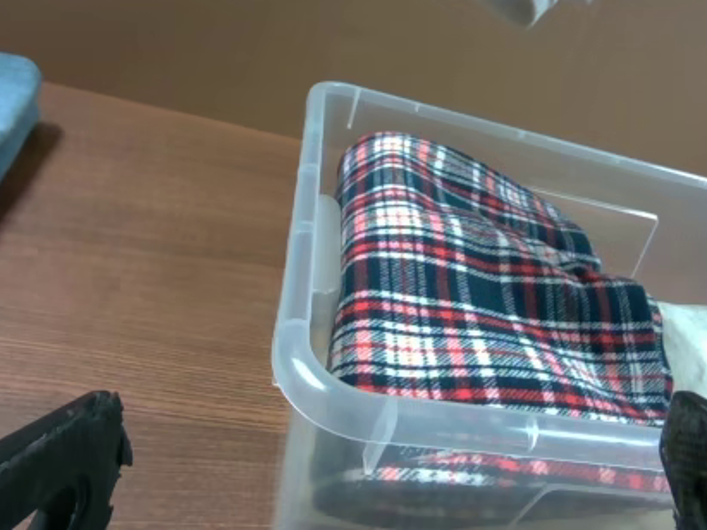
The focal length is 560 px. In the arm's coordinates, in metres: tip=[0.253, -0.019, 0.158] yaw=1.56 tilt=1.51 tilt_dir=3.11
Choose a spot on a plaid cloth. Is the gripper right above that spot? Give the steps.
Plaid cloth: pixel (485, 320)
Spot straight below the gripper: below the picture
Offset right in the picture ~ 0.061 m
Offset up in the picture ~ 0.127 m
Picture right, in the arm's axes = (cos(yaw), sin(yaw)) = (cos(1.56), sin(1.56)) = (0.011, 1.000)
Picture up, in the arm's axes = (-sin(yaw), cos(yaw)) = (-1.000, 0.011)
Move = offset right * picture right + offset up * picture up = 0.061 * (0.011, 1.000) + 0.127 * (-1.000, 0.011) = (-0.126, 0.062) m
Goal = tip + move = (0.253, -0.019) + (-0.126, 0.062) = (0.127, 0.043) m
Length of the move = sqrt((-0.126)**2 + 0.062**2) = 0.140 m
Lined up (within 0.02 m)? 0.140 >= 0.02, so no
